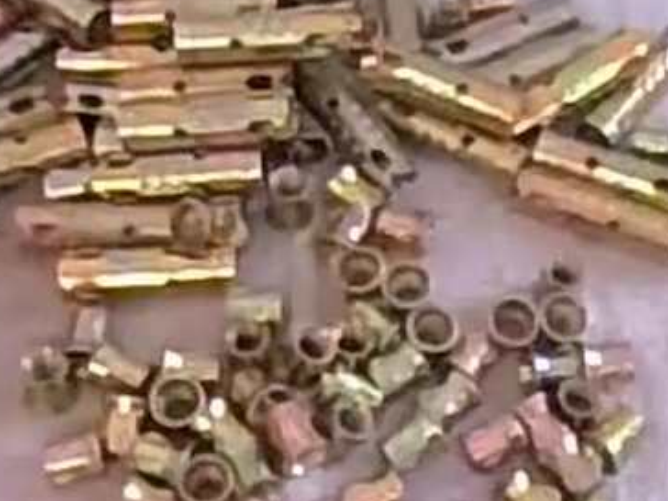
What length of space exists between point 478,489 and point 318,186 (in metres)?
0.08

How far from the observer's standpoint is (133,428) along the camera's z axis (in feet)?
1.06

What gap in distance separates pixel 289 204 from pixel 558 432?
0.08 meters

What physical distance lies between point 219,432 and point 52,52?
0.369 feet

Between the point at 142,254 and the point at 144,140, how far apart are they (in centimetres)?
2.7

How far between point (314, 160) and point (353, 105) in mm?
17

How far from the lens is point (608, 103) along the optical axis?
0.36 m

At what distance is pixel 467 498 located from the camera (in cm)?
32.1

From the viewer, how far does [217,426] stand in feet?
1.05

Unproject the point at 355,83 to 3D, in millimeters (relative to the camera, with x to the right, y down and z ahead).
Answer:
(5, -41, 357)

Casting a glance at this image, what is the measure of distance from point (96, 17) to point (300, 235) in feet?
0.25

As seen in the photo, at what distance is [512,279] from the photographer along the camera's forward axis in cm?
34.5

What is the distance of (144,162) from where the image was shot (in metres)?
0.35

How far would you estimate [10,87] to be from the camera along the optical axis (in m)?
0.36

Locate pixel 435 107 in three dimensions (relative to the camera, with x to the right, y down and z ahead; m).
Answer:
(0.025, -0.035, 0.354)

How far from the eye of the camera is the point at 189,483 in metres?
0.32

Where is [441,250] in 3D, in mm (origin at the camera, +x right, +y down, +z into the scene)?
(26, 0, 353)

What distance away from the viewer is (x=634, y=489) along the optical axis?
32.1cm
